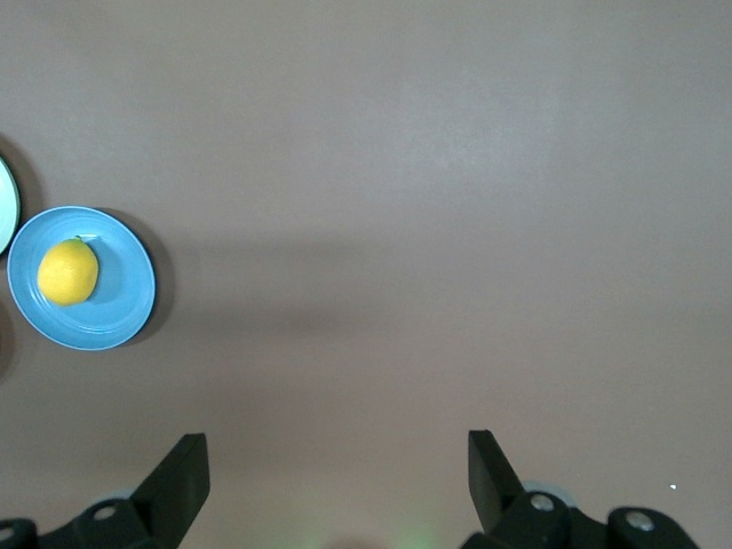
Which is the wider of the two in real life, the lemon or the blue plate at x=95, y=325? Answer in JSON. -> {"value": "blue plate"}
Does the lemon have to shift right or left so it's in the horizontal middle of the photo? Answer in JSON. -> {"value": "right"}
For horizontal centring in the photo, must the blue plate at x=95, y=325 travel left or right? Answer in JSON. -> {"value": "right"}
